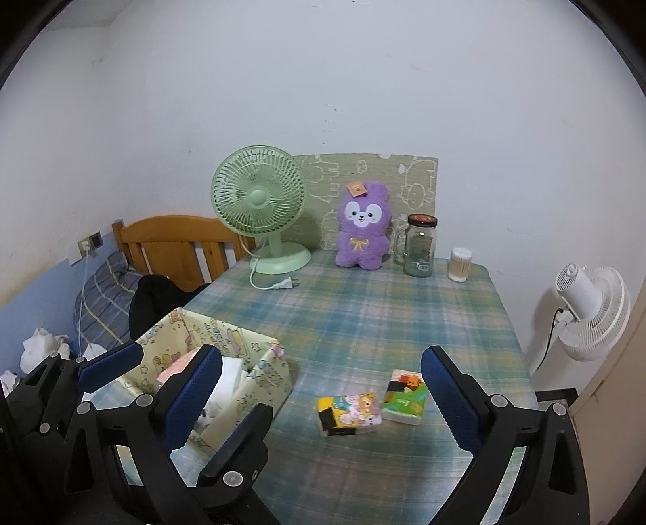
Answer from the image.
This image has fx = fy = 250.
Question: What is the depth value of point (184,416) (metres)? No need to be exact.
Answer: 0.07 metres, roughly.

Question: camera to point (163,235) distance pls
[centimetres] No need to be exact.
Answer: I'd estimate 91 centimetres.

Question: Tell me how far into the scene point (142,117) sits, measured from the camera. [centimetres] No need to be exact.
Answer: Depth: 68 centimetres.

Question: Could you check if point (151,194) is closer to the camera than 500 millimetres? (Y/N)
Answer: N.

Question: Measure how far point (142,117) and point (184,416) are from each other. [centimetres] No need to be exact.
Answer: 118 centimetres

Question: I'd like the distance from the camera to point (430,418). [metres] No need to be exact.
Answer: Roughly 0.26 metres from the viewpoint.

